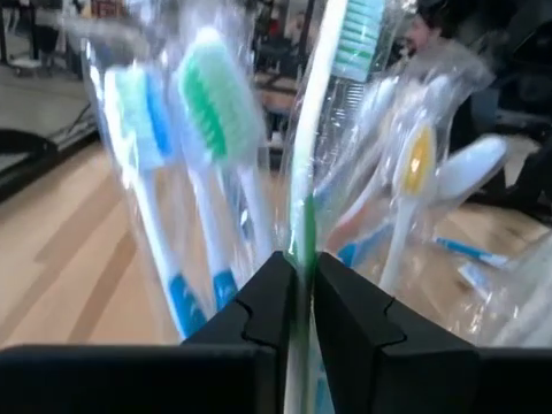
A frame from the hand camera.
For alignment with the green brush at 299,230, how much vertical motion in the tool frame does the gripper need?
1.5 centimeters up
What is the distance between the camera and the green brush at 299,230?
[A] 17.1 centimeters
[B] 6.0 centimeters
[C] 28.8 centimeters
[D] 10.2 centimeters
D
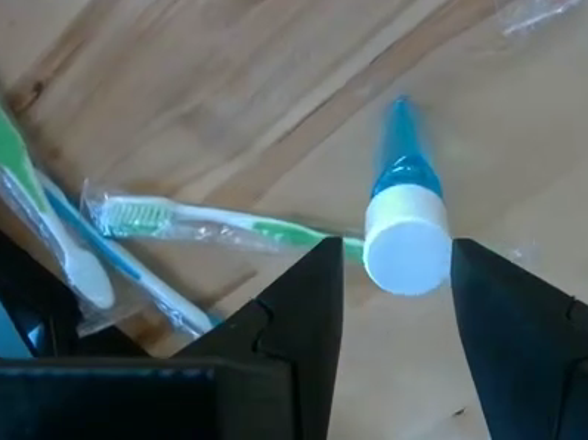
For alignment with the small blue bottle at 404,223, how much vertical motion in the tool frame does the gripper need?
0.9 centimeters up
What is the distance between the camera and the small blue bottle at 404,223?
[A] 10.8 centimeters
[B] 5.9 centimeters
A
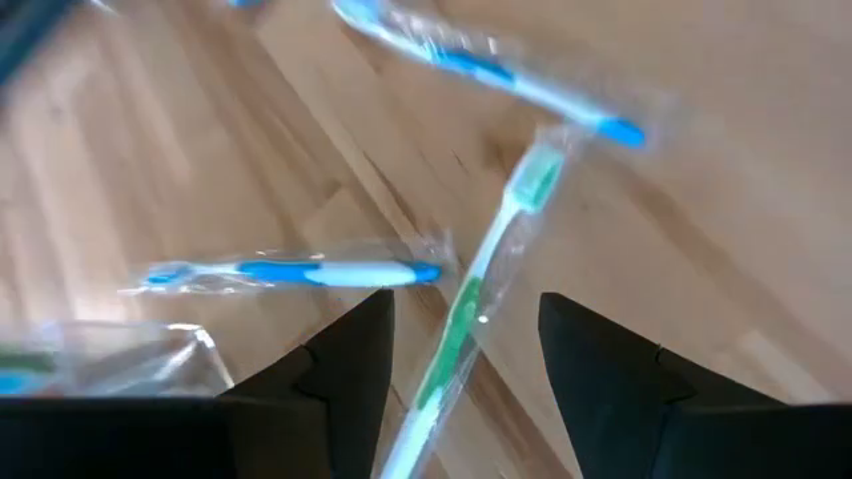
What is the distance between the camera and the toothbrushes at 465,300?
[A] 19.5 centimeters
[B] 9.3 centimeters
A
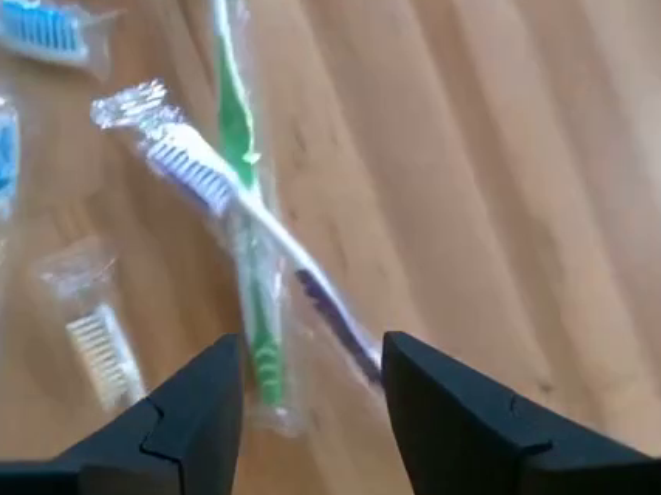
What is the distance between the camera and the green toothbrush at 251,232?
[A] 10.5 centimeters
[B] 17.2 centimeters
B
